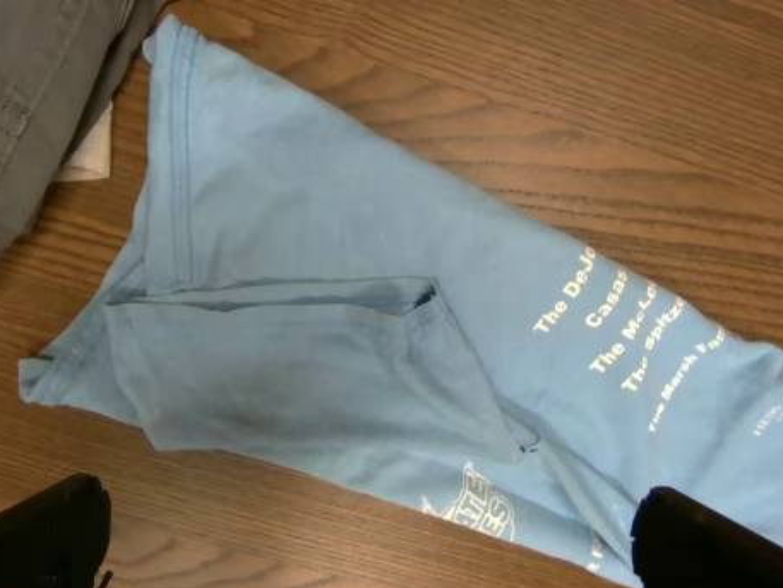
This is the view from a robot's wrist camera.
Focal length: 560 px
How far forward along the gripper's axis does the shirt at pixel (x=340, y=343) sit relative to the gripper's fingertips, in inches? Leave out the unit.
7.5

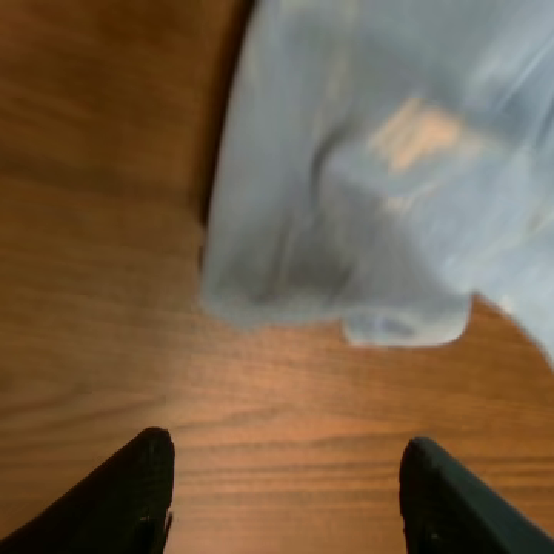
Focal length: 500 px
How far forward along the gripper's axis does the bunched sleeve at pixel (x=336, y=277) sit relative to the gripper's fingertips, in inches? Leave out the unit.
3.5

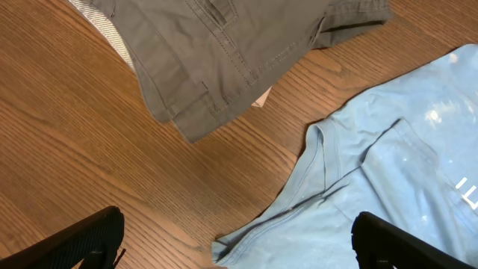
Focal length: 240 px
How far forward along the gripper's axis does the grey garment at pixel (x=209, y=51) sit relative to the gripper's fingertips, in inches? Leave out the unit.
7.1

